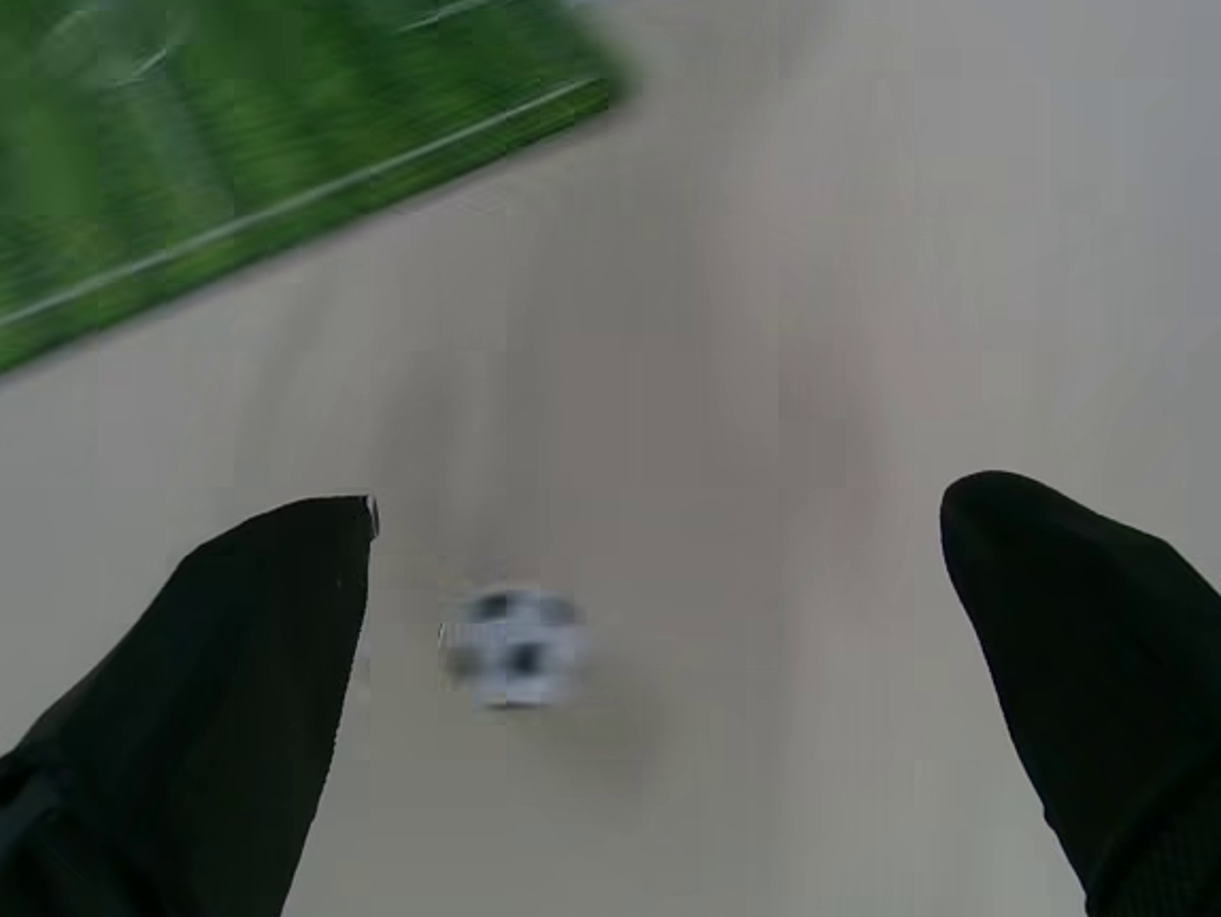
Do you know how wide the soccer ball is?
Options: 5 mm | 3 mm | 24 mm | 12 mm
24 mm

